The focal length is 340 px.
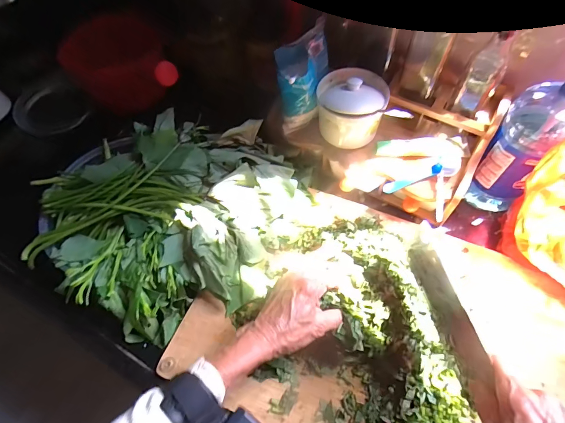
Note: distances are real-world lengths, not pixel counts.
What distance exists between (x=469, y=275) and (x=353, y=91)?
1.016 ft

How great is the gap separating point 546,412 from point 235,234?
1.183ft

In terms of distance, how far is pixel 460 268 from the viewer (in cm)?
47.1

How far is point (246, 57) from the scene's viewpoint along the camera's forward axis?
61.2cm

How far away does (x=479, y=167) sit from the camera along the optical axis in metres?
0.49

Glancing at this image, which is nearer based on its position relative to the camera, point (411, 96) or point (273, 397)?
point (273, 397)

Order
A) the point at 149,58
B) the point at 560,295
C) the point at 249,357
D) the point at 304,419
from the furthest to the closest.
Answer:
the point at 149,58 > the point at 560,295 > the point at 304,419 > the point at 249,357

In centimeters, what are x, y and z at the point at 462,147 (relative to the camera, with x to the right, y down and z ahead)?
(27.6, -9.9, 49.7)

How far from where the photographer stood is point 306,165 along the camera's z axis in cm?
56.6

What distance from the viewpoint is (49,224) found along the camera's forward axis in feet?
1.69

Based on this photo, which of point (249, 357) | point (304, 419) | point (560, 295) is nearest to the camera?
point (249, 357)

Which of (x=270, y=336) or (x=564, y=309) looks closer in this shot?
(x=270, y=336)

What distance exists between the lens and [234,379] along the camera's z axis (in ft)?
1.06

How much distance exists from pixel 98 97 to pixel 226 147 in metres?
0.32

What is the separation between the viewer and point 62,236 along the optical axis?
0.48 m

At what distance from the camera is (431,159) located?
0.49 m

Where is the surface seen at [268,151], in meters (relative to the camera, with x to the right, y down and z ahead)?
(-0.021, -0.097, 0.548)

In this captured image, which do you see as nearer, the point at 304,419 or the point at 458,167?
the point at 304,419

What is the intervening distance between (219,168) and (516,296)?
0.45 metres

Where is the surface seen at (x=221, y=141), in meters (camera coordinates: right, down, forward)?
(-0.090, -0.105, 0.513)

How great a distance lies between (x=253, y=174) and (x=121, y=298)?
0.23 meters

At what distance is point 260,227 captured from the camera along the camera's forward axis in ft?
1.59

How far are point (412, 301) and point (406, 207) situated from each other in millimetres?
156
